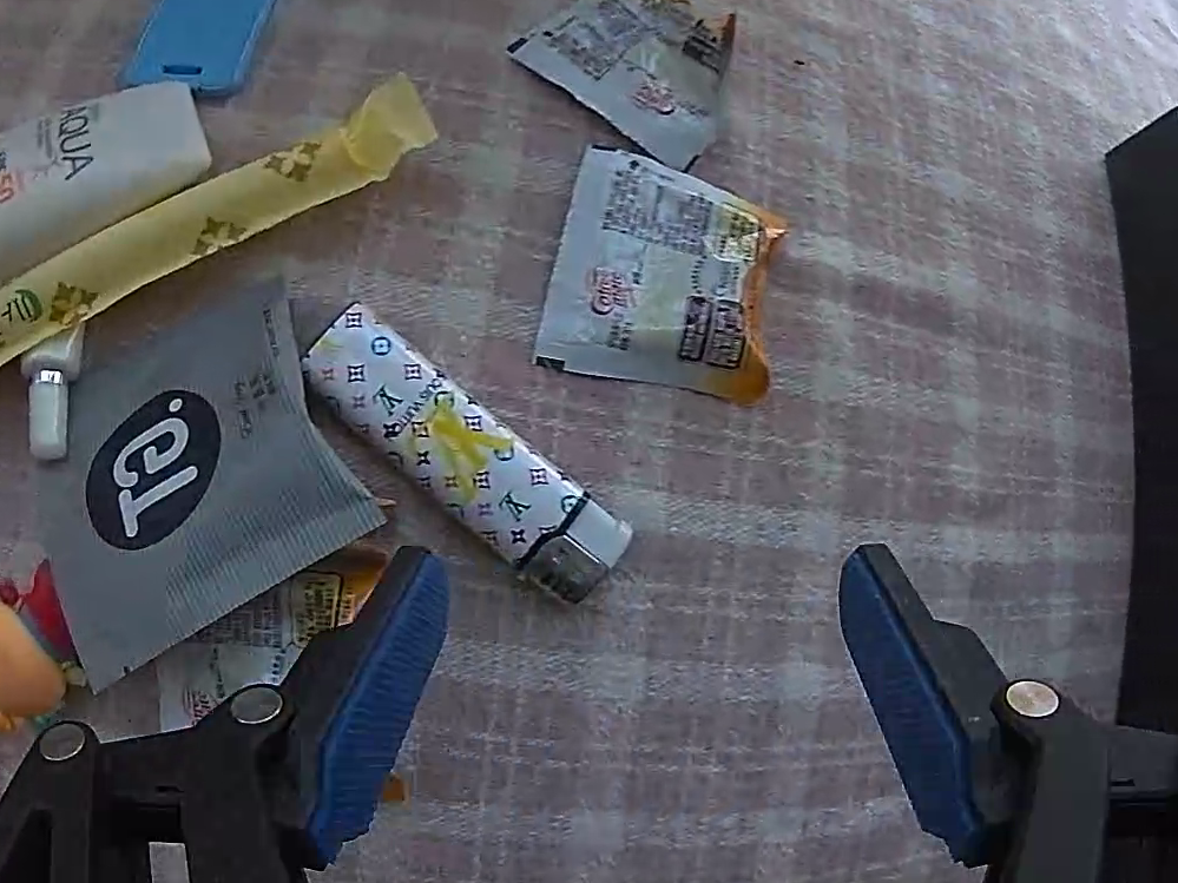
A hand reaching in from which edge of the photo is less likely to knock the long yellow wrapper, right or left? Right
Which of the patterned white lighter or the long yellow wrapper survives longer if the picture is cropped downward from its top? The patterned white lighter
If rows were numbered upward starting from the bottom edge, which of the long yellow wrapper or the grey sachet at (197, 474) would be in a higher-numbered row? The long yellow wrapper
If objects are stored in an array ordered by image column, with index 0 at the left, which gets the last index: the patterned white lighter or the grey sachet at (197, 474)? The patterned white lighter
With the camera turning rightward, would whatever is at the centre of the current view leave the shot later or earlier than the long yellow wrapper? Later
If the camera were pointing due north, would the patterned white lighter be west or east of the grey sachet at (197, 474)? East
